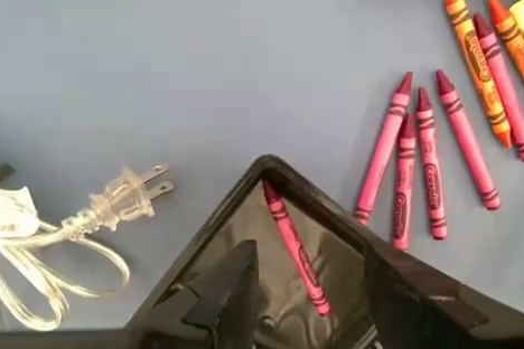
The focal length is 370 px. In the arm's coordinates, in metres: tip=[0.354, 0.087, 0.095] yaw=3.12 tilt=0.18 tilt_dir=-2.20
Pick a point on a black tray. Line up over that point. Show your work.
Black tray: at (288, 324)
Where the gripper would land: (276, 197)
Error right in the picture: about 0.009 m
Error up in the picture: about -0.084 m
Picture right, in the arm's axes = (cos(yaw), sin(yaw)) = (cos(3.12), sin(3.12)) = (-1.000, 0.022)
Picture up, in the arm's axes = (-sin(yaw), cos(yaw)) = (-0.022, -1.000)
Move = error right * picture right + error up * picture up = 0.009 * (-1.000, 0.022) + (-0.084) * (-0.022, -1.000) = (-0.007, 0.084) m
Goal = tip + move = (0.354, 0.087) + (-0.007, 0.084) = (0.347, 0.171) m
Length of the move = sqrt((-0.007)^2 + 0.084^2) = 0.084 m
Lined up already (within 0.02 m)? 0.084 >= 0.02, so no
